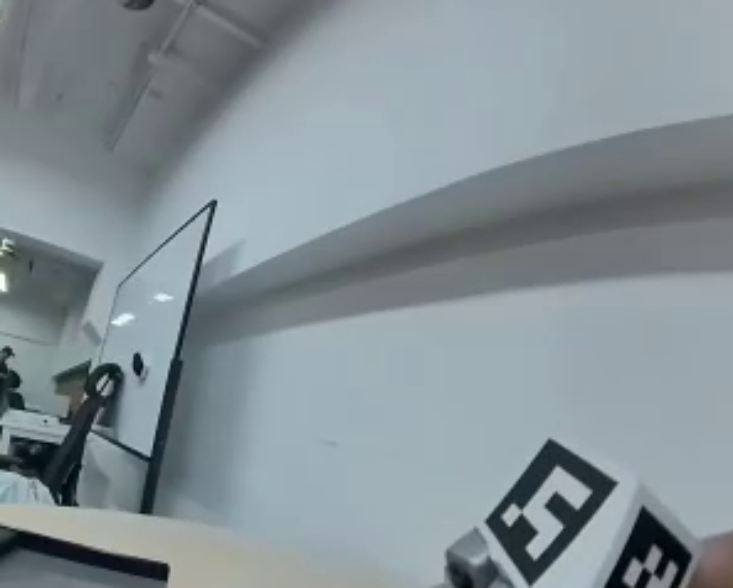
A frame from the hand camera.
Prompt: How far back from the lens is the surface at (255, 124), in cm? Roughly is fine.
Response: About 165 cm.

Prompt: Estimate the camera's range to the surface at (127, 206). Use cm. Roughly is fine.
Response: Maybe 277 cm.

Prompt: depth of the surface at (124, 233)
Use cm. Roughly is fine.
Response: Depth: 270 cm.

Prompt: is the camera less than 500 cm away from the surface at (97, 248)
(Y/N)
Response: Y

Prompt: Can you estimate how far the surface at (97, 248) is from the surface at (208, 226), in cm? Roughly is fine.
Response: Around 201 cm, point to point.

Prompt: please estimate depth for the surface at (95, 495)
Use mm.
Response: About 1841 mm.

